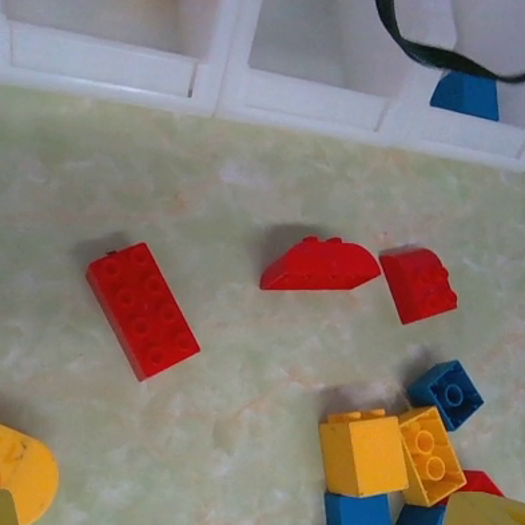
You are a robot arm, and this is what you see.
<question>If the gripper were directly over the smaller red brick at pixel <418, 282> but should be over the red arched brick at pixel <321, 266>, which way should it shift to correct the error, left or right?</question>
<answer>Left.</answer>
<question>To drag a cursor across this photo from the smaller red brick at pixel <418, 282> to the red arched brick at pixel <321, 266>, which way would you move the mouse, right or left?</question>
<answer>Left.</answer>
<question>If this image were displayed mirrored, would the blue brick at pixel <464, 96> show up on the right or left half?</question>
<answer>Left.</answer>
